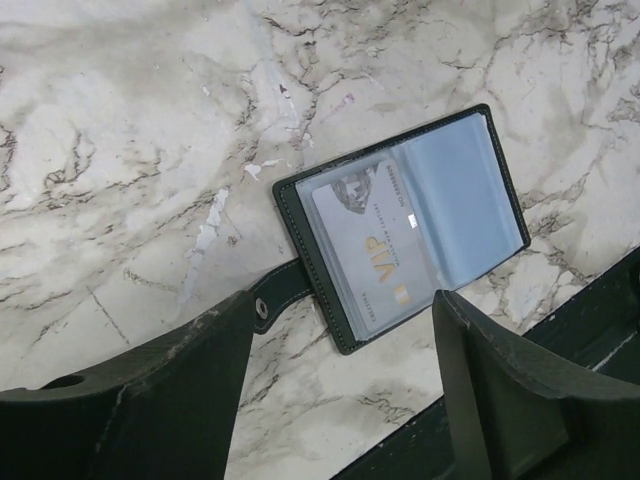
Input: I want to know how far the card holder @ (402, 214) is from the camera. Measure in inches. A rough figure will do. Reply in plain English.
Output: The camera is 10 inches from the card holder @ (402, 214).
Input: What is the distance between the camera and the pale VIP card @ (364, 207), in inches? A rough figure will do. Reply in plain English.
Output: Roughly 10 inches.
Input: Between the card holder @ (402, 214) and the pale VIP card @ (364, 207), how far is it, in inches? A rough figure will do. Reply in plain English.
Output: About 1 inch, straight-line.
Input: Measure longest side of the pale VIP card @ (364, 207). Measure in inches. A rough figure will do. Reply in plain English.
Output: It measures roughly 3 inches.
